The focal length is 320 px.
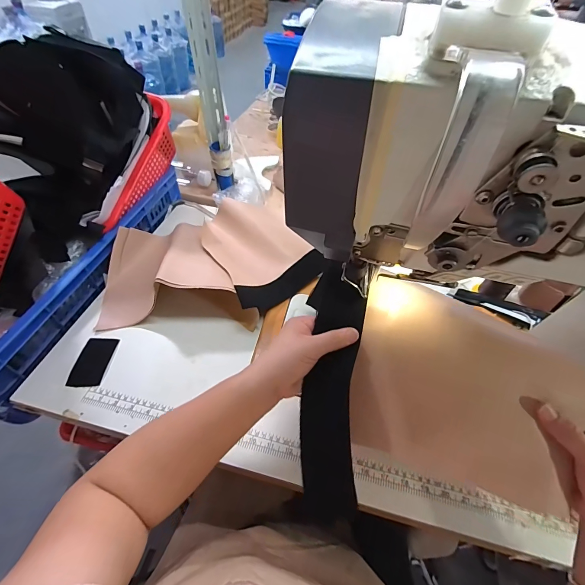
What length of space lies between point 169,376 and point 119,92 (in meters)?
0.509

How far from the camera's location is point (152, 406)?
0.462 m

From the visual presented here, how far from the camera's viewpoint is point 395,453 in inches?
12.81

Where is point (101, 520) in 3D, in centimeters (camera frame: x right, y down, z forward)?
(-16.4, 19.6, 27.5)

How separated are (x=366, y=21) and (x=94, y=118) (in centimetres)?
62.3

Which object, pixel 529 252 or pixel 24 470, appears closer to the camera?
pixel 529 252

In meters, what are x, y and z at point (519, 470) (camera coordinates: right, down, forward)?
(0.214, 0.168, 0.302)

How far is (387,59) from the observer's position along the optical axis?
165mm

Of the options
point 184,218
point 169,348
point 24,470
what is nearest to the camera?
point 169,348

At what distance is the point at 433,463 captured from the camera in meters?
0.319

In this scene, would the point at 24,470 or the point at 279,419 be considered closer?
the point at 279,419

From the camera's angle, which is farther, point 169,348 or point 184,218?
point 184,218

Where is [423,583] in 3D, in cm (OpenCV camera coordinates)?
(36.3, 80.5, 88.5)

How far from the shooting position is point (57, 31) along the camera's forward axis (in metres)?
0.565

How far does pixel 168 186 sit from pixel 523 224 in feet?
2.417

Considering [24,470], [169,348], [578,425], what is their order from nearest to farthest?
[578,425] < [169,348] < [24,470]

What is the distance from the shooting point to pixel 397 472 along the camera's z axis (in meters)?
0.417

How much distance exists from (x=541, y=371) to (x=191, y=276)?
1.530 ft

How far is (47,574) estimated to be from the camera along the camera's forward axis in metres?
0.236

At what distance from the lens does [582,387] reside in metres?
0.303

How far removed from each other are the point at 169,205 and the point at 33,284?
341mm

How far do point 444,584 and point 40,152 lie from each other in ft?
4.633

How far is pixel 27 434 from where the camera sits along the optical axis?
1077 millimetres
